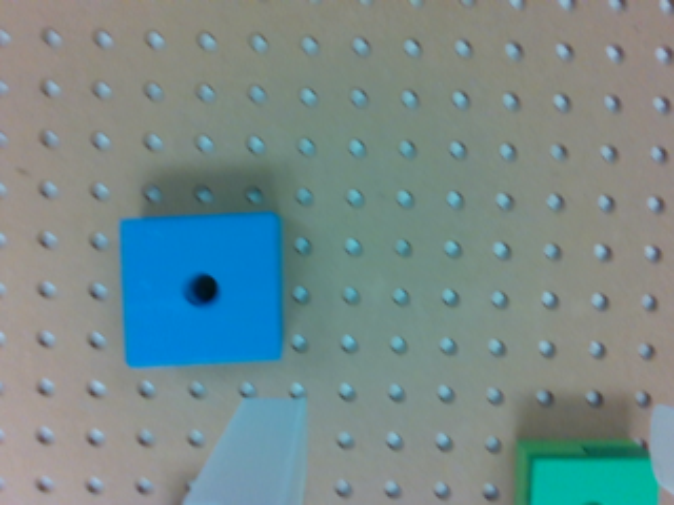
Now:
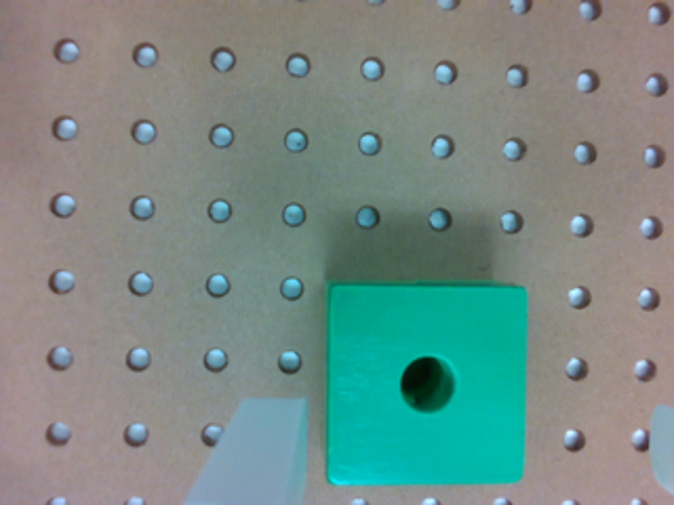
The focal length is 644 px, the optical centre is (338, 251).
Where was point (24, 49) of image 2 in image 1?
[325, 297]
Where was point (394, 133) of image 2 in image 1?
[565, 344]
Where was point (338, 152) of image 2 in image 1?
[527, 357]
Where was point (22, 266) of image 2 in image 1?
[324, 434]
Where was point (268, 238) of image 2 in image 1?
[480, 415]
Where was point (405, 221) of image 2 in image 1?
[573, 403]
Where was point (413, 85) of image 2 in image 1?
[578, 312]
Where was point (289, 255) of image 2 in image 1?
[494, 426]
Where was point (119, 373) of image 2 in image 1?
[384, 503]
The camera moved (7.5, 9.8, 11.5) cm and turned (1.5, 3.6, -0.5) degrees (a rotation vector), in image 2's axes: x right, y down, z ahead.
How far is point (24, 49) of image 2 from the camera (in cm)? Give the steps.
Match in image 1: (325, 297)
Lens distortion: small
Without the rotation = (325, 297) rotated by (-1.5, -3.6, 0.5) degrees = (284, 314)
Shift in y = 314 − 49 = 265 px
Pixels from centre = 314 − 251 = 63 px
Depth = (focal length × move down − pixels from centre × move ahead) ÷ shift = (644 × 9.8 − 63 × 11.5) ÷ 265 = (6311.2 − 724.5) ÷ 265 = 5586.7 ÷ 265 = 21.1 cm
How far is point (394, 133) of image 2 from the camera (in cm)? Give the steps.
Match in image 1: (565, 344)
Lens distortion: small
Without the rotation = (565, 344) rotated by (-1.5, -3.6, 0.5) degrees = (520, 361)
Shift in y = 361 − 133 = 228 px
Pixels from centre = 361 − 251 = 110 px
Depth = (focal length × move down − pixels from centre × move ahead) ÷ shift = (644 × 9.8 − 110 × 11.5) ÷ 228 = (6311.2 − 1265) ÷ 228 = 5046.2 ÷ 228 = 22.1 cm
